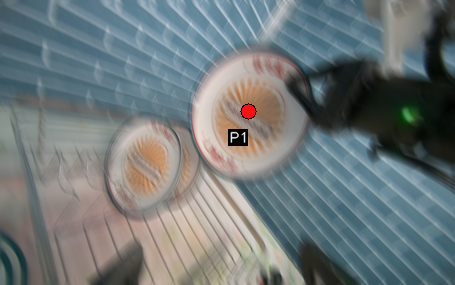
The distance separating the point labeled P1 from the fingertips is 9 inches.
